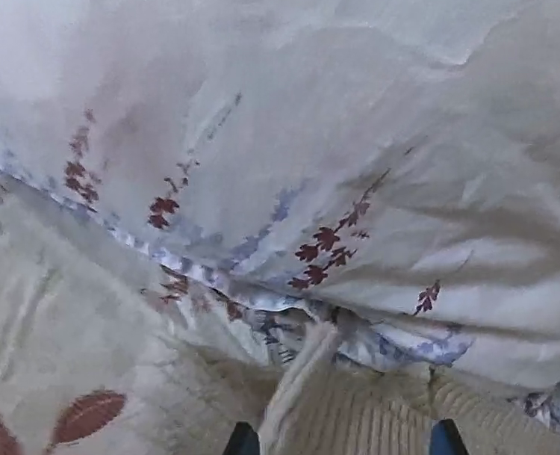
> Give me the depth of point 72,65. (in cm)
The depth is 14.4 centimetres.
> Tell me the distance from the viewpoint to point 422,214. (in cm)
The depth is 17.6 centimetres.
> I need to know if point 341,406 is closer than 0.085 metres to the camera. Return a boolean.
false
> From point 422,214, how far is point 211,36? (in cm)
Best guess: 10.4 centimetres.
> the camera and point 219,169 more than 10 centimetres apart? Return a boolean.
true
